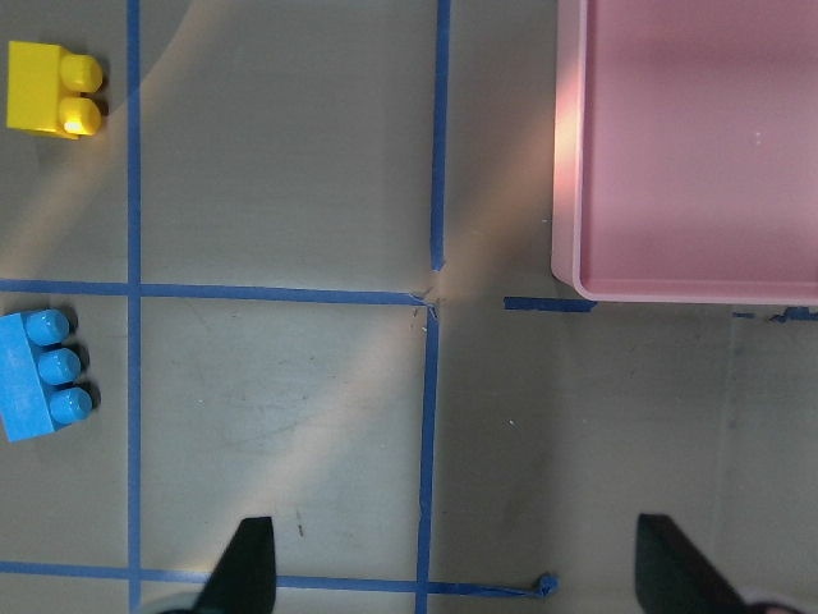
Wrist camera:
> The blue block at pixel 38,374 — how far ahead of the fingertips along the approach axis? Use mm. No need to be exact.
Close to 288 mm.
> The yellow block at pixel 49,87 — how far ahead of the fingertips along the approach axis? Use mm. No need to be exact.
Close to 289 mm.
> Is the blue block at pixel 38,374 further left than the gripper is?
yes
